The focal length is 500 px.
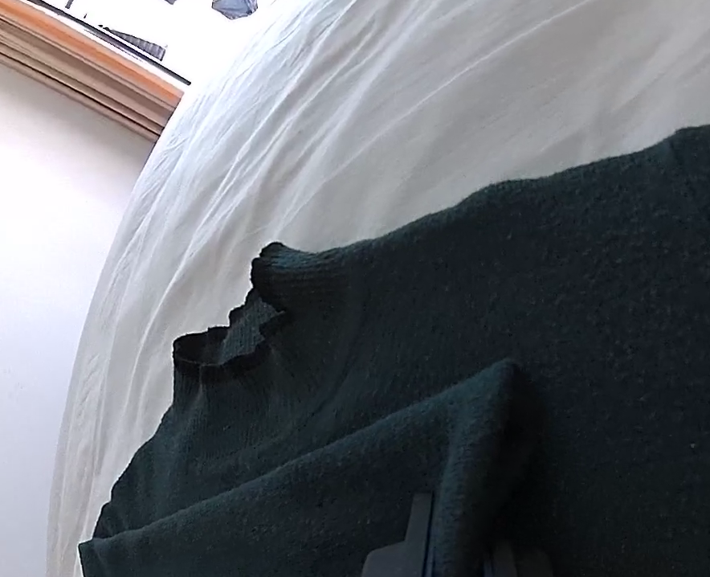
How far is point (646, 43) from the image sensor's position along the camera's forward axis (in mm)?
148

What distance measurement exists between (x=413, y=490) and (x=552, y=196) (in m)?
0.094

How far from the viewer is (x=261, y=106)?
490 mm

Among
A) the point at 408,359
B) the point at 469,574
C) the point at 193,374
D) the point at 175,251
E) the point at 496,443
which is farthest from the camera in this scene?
the point at 175,251

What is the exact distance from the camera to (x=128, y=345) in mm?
488

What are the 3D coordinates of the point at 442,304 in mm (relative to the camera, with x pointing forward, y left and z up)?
(150, -27, -5)

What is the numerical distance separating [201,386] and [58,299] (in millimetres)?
1620

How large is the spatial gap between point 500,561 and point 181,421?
0.734ft

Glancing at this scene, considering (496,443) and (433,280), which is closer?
(496,443)

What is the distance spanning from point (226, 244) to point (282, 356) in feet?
0.581

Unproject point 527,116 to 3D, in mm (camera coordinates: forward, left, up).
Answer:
(176, -63, 69)

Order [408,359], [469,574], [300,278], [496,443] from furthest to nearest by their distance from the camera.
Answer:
[300,278] → [408,359] → [496,443] → [469,574]

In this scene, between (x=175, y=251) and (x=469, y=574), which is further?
(x=175, y=251)

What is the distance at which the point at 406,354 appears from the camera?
0.505 ft

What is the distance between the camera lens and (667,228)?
10.5cm

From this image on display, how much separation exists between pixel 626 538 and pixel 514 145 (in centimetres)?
14.0

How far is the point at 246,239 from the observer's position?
331mm

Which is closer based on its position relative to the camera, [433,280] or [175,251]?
[433,280]

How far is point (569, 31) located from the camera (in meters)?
0.183

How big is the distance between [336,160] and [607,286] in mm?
198

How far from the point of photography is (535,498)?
10.3cm

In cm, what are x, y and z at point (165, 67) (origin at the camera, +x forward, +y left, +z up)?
(220.5, 99.7, 113.6)

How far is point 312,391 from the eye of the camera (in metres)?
0.185
